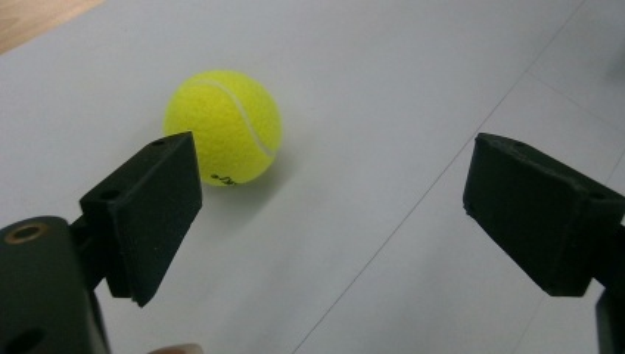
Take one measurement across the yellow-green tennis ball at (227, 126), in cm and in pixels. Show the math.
True span ≈ 6.3 cm
Endpoints: (189, 78), (263, 171)
Span in pixels = sqrt((263 - 189)^2 + (171 - 78)^2) = 119 px
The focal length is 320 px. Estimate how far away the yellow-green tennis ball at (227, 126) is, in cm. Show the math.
Distance = focal length * true span / span in pixels = 320 * 6.3 / 119 = 16.9 cm
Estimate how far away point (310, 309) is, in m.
0.181
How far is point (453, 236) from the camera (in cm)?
20.6
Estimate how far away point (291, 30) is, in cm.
26.8
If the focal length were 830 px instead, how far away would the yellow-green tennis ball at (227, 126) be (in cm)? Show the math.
Distance = focal length * true span / span in pixels = 830 * 6.3 / 119 = 43.9 cm
